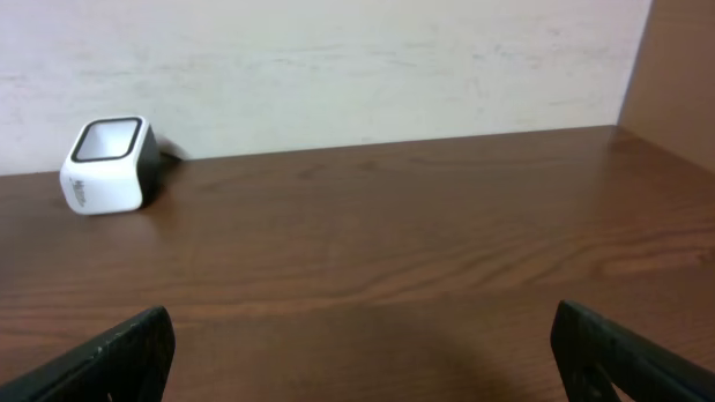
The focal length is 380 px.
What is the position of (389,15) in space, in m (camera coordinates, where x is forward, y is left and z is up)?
(0.519, -0.045, 0.258)

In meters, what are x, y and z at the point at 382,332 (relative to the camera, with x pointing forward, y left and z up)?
(0.292, -0.020, -0.102)

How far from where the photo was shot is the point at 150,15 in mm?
485

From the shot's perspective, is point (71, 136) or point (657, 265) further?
point (71, 136)

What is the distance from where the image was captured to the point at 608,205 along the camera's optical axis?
0.435 meters

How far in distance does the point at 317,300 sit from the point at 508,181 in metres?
0.306

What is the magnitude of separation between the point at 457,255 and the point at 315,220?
0.532ft

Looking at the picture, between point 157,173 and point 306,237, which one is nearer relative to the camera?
point 306,237

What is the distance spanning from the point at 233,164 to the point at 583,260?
18.34 inches

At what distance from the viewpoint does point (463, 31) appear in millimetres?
542

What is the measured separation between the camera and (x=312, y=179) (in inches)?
20.24

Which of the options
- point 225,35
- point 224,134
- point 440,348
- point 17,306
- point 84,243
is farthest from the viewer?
point 224,134

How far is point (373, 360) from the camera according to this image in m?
0.270

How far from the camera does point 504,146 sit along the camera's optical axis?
1.926ft

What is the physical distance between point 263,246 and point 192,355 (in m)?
0.133

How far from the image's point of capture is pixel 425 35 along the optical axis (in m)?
0.538

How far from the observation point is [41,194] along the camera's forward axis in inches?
19.90

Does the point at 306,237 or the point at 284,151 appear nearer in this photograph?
the point at 306,237

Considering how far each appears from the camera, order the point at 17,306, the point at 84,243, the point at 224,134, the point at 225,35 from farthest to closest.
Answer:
the point at 224,134 > the point at 225,35 > the point at 84,243 > the point at 17,306

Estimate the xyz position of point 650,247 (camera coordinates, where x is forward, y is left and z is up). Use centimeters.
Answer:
(36.7, -29.1, -4.6)

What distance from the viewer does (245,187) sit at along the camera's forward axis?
502 mm

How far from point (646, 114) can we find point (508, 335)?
0.506 metres

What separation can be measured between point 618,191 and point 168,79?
0.615 m
